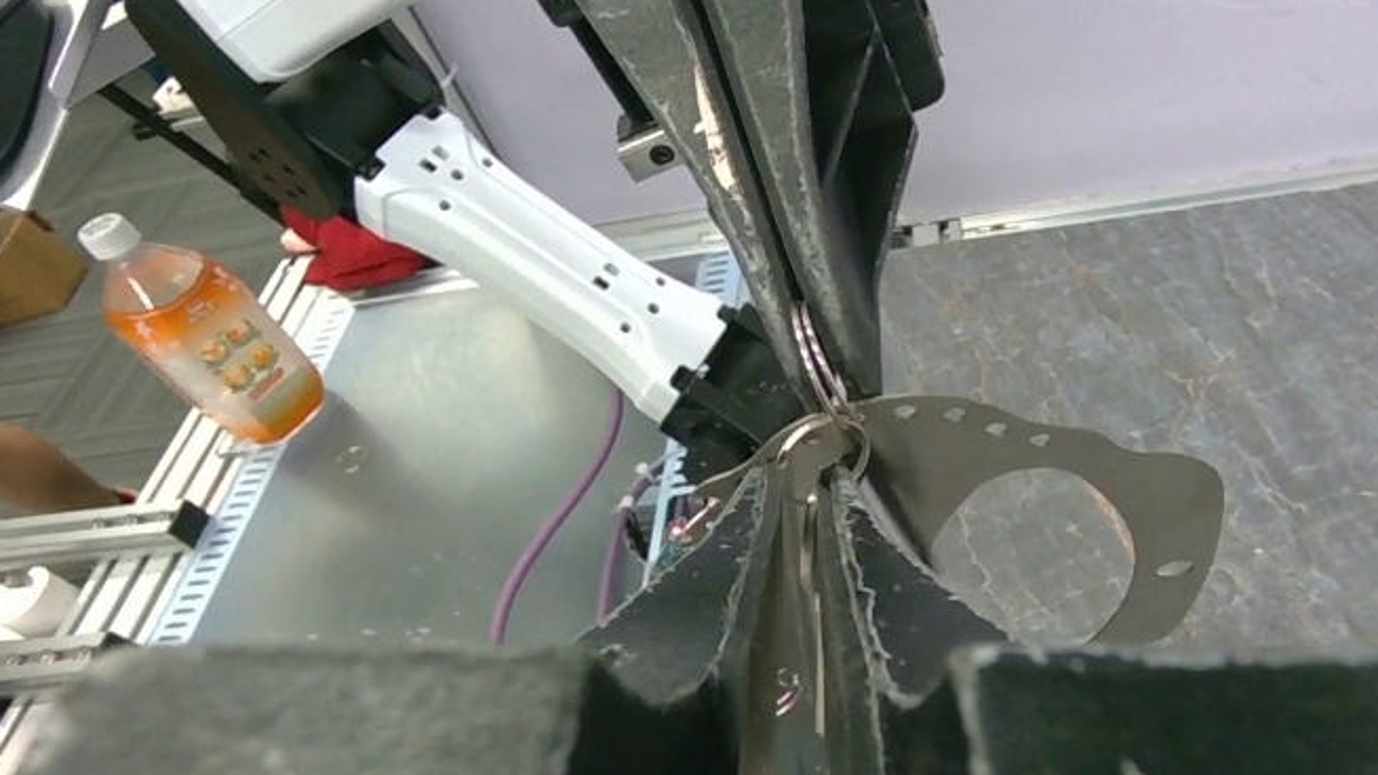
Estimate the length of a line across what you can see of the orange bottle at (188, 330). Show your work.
Actual size ≈ 8.3 cm
Opposite edges: (154, 366), (237, 280)
Apparent size = √((237 - 154)² + (366 - 280)²) = 120 px
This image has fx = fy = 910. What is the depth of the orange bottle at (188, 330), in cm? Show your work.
Depth = focal length × actual size / apparent size = 910 × 8.3 / 120 = 62.9 cm
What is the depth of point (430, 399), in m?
0.730
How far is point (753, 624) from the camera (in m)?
0.089
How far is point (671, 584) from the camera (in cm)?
9.5
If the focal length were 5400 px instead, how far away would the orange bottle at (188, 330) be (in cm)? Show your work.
Depth = focal length × actual size / apparent size = 5400 × 8.3 / 120 = 373.5 cm
